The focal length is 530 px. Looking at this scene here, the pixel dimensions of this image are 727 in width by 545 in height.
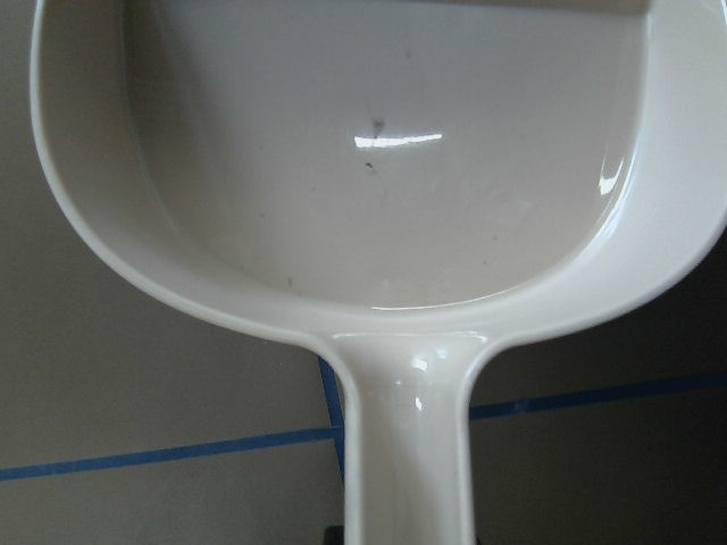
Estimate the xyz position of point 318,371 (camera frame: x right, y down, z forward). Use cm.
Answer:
(-3.4, 7.3, 39.9)

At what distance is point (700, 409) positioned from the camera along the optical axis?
1.209 ft

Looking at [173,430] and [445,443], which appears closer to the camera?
[445,443]

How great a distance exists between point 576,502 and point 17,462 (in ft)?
1.481

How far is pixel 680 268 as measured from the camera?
17.4 cm

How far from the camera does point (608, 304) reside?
180mm

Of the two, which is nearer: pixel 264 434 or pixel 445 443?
pixel 445 443

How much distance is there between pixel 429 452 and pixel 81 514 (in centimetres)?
41.6

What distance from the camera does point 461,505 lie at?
5.72 inches

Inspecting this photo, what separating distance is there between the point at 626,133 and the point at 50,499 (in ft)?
1.642

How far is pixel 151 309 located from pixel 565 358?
30.9 cm

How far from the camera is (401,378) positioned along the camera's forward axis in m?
0.163

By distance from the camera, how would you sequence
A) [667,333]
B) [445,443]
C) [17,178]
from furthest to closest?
1. [17,178]
2. [667,333]
3. [445,443]

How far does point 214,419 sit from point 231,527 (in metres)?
0.092

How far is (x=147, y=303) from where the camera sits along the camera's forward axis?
0.407 m

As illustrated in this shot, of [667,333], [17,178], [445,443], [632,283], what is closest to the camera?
[445,443]

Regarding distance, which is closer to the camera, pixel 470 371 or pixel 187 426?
pixel 470 371

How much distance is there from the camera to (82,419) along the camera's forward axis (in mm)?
428

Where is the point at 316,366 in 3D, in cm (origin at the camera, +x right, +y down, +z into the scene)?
(-3.6, 6.8, 39.8)

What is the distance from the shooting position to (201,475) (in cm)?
42.3

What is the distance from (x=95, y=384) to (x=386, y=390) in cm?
34.5

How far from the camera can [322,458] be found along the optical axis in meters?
0.409

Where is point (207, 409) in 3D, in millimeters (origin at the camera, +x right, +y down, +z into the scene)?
(-123, 105, 414)
